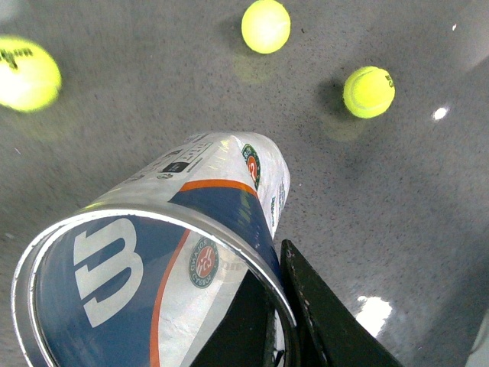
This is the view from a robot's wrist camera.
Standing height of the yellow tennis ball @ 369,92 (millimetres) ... 69
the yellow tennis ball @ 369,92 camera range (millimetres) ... 393
